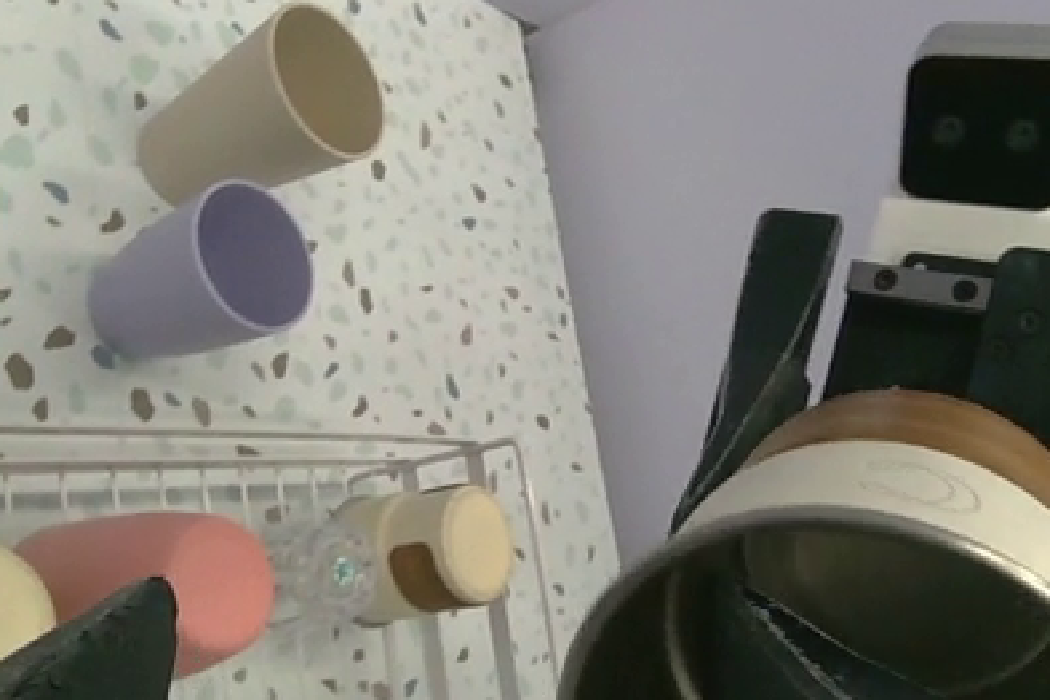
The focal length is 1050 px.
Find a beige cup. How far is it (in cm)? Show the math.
Position in the image: (284, 110)
Edges: (213, 64), (306, 174)
Size in pixels = sqrt((306 - 213)^2 + (174 - 64)^2) = 144 px
Real size ≈ 7.6 cm
Distance from the camera = focal length * real size / size in pixels = 1050 * 7.6 / 144 = 55.4 cm
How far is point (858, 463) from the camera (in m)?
0.145
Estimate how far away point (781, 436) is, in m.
0.175
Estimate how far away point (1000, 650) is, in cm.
15.6
